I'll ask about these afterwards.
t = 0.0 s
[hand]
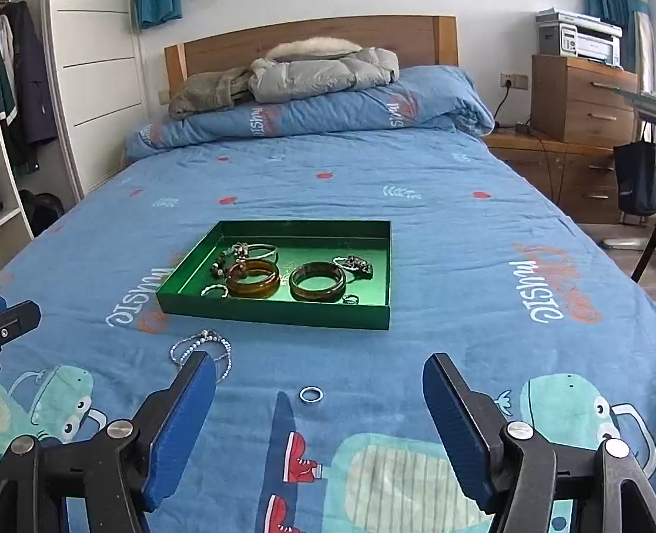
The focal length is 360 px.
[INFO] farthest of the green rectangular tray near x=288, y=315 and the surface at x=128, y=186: The surface at x=128, y=186.
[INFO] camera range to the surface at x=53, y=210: 137 centimeters.
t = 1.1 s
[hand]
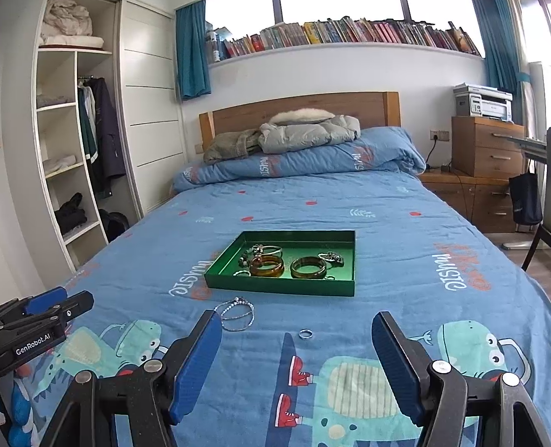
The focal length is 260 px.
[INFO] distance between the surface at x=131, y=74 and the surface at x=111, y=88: 19 centimeters.
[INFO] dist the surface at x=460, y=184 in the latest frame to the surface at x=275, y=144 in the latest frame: 125 centimeters.
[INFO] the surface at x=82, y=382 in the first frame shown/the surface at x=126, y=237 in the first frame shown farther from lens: The surface at x=126, y=237 in the first frame shown.
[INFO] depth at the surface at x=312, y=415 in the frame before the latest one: 32 centimeters.
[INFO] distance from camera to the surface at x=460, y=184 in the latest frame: 141 centimeters.
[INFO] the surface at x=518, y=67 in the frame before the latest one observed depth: 158 centimeters.
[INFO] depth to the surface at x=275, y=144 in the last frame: 149 centimeters.
